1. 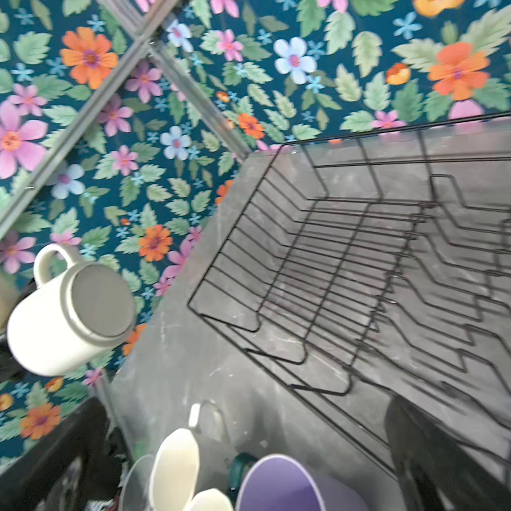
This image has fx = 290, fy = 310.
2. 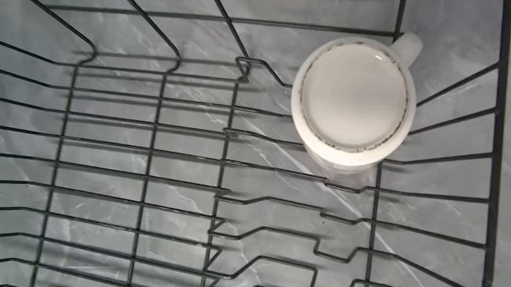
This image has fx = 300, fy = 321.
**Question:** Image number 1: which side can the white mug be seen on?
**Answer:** left

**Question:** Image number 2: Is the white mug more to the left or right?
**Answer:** right

